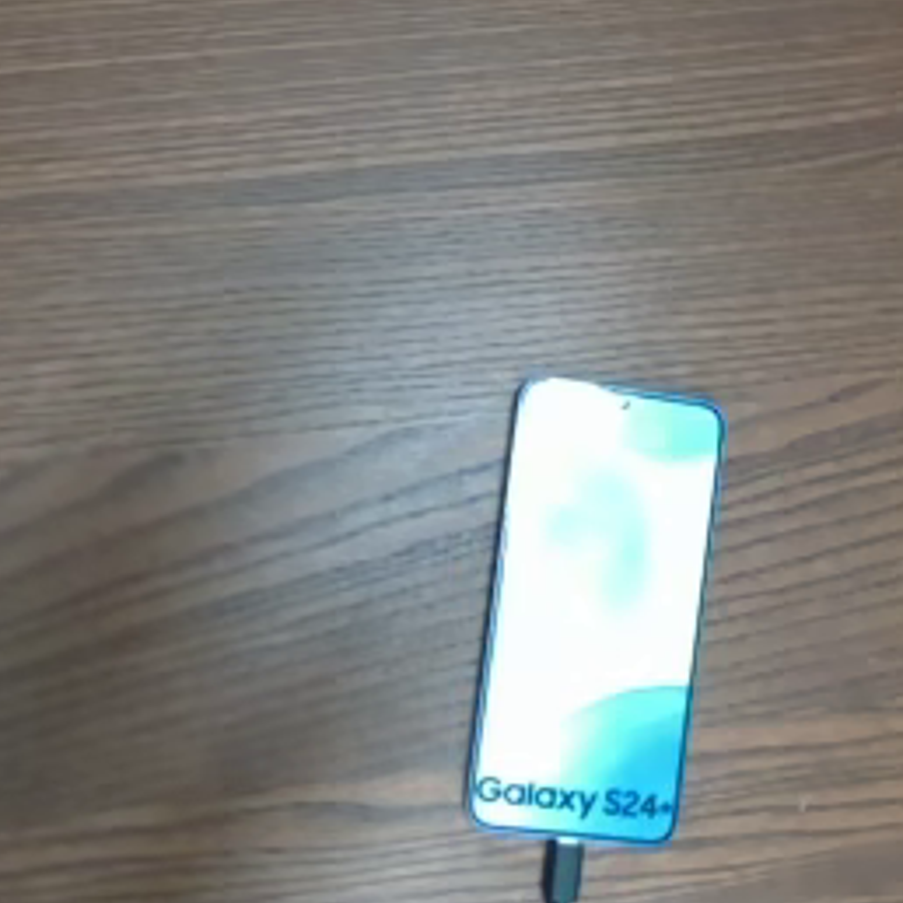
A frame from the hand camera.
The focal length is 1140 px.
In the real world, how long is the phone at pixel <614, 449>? That's around 15.7 centimeters.
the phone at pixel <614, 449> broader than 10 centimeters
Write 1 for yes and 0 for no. 0
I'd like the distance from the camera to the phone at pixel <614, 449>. 40.2 centimeters, roughly.
